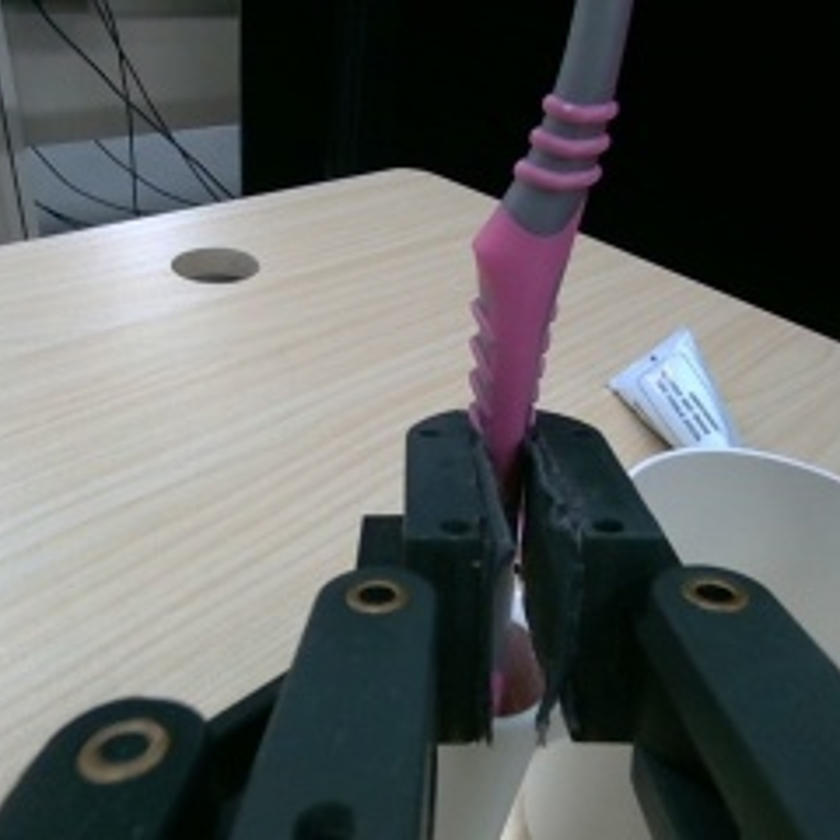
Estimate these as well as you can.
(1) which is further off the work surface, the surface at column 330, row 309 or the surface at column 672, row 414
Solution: the surface at column 672, row 414
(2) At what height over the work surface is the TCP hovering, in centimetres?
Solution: 12.5cm
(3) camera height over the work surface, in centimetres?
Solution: 19.4cm
